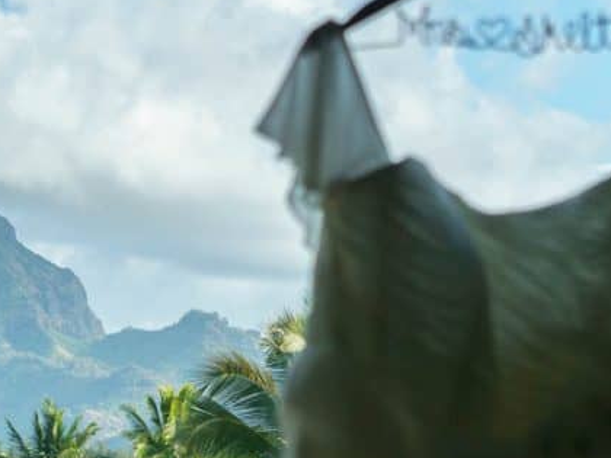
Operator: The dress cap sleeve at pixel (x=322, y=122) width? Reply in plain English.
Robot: Close to 0.14 meters.
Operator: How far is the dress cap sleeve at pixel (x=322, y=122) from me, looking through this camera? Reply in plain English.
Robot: Close to 2.25 meters.
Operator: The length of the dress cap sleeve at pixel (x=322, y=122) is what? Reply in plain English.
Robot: My estimate is 0.26 meters.
